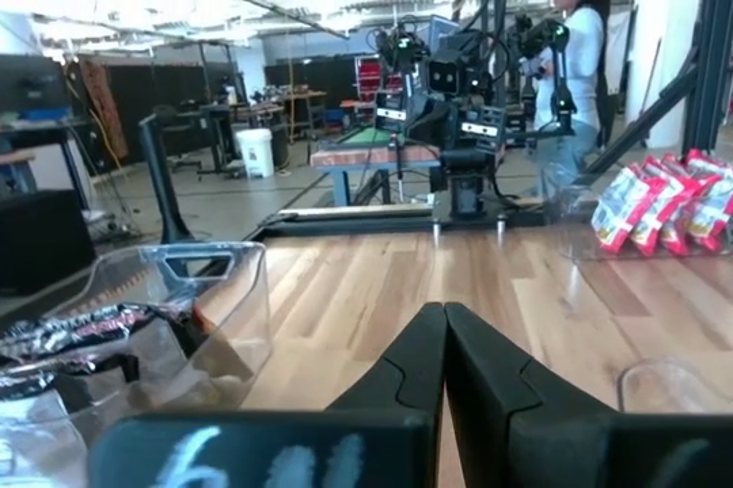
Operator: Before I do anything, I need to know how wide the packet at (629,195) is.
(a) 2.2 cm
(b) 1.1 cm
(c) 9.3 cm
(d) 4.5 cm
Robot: (c) 9.3 cm
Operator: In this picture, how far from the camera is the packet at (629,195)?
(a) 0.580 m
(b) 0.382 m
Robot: (a) 0.580 m
